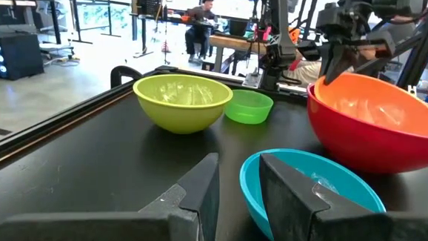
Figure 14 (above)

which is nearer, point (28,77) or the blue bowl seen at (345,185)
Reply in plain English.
The blue bowl seen at (345,185) is nearer.

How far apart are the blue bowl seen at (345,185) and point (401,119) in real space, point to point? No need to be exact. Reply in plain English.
About 0.3 meters, straight-line.

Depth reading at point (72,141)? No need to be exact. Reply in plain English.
Point (72,141) sits about 0.4 meters away.

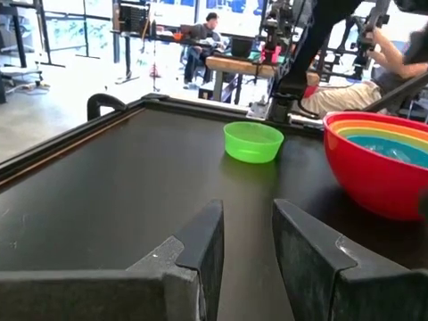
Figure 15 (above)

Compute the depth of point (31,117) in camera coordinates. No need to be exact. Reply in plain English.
The depth is 2.7 meters.

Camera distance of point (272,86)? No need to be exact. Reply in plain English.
That's 0.7 meters.

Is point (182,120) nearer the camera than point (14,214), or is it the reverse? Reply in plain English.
Looks like point (14,214).

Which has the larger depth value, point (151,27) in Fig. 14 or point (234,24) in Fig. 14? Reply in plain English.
Point (151,27) in Fig. 14 is deeper.

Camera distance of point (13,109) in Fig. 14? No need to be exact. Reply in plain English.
About 2.0 meters from the camera.

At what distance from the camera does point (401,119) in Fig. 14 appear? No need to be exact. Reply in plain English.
Somewhere near 0.5 meters.

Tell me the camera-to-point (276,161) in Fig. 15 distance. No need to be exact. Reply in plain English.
The camera is 0.6 meters from point (276,161) in Fig. 15.

